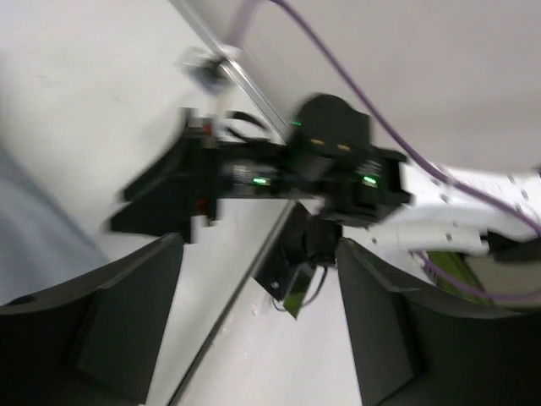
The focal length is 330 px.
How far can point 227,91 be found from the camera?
0.976 ft

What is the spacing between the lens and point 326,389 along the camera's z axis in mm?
622

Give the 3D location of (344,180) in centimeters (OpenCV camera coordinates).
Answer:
(7.0, -2.4, 31.3)

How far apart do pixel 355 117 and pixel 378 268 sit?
20.2cm

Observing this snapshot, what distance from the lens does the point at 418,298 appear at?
0.260 feet

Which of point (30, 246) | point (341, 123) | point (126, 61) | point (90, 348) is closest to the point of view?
point (90, 348)

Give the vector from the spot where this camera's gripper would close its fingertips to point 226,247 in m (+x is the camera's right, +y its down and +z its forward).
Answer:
(-0.067, 0.053, 0.411)

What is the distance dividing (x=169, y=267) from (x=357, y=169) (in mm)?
215

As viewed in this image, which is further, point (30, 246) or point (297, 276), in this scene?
point (297, 276)

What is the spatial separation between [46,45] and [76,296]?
513 millimetres

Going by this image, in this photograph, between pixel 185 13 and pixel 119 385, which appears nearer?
pixel 119 385

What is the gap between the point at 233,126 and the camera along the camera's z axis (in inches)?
25.10

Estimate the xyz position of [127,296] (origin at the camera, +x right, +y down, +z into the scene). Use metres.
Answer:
(-0.041, 0.026, 0.096)

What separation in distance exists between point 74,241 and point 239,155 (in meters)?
0.26

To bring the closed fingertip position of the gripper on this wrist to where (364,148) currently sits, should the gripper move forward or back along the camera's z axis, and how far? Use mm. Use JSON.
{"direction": "forward", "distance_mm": 120}

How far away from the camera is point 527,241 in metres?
0.39

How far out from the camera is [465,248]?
442 millimetres

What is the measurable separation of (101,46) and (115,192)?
23.0 cm

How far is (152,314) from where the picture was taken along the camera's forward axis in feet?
0.38

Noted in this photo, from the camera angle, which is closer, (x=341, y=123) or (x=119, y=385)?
(x=119, y=385)

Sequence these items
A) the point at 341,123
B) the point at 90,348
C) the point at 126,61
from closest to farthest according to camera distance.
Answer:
the point at 90,348, the point at 341,123, the point at 126,61

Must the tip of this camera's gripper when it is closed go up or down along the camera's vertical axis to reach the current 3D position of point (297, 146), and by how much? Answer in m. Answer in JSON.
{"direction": "up", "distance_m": 0.065}

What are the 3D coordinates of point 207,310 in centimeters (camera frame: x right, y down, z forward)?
(-9.7, 16.1, 50.9)

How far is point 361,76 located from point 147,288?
2.097ft

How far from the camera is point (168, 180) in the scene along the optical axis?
0.29m

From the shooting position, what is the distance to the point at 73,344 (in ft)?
0.23

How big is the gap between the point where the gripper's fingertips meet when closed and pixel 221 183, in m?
0.16
